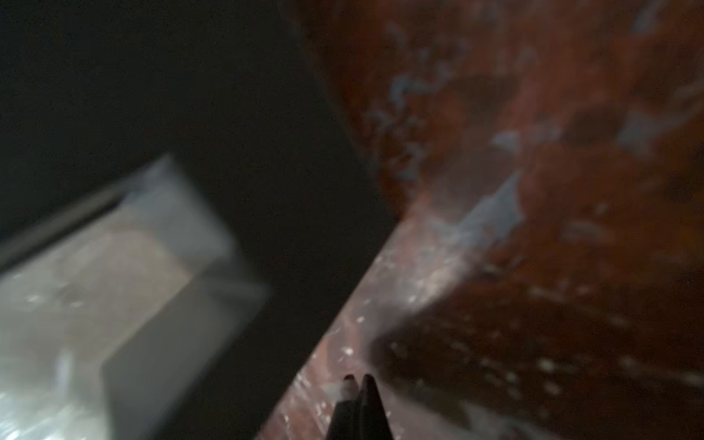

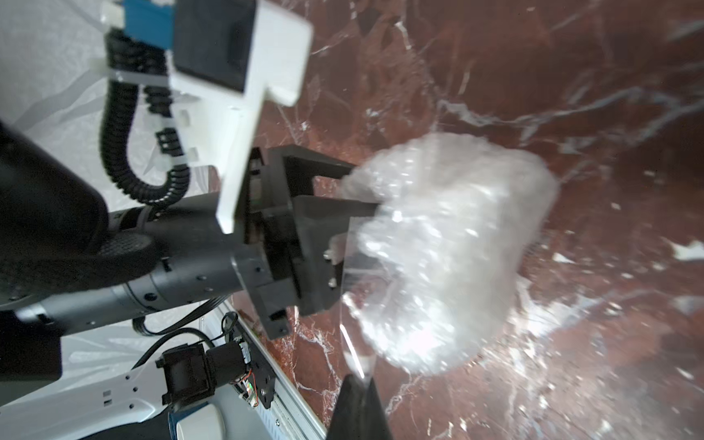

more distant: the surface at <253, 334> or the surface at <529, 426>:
The surface at <253, 334>
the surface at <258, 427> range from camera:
19.9 inches
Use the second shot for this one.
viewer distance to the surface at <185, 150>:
5.0 inches
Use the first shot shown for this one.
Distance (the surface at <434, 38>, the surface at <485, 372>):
2.7 inches
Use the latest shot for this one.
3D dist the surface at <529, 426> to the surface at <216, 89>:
9.9 inches
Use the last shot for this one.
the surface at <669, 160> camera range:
5.1 inches
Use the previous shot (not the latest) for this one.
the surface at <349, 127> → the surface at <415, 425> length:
3.7 inches
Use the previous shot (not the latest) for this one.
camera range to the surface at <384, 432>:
2.6 inches
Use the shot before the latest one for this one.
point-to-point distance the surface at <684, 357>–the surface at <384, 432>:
2.3 inches
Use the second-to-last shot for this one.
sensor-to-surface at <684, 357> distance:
1.6 inches
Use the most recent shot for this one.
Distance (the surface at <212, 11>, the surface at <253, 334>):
19.8 inches
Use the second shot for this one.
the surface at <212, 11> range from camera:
3.7 inches
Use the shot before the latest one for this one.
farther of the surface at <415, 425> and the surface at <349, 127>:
The surface at <415, 425>
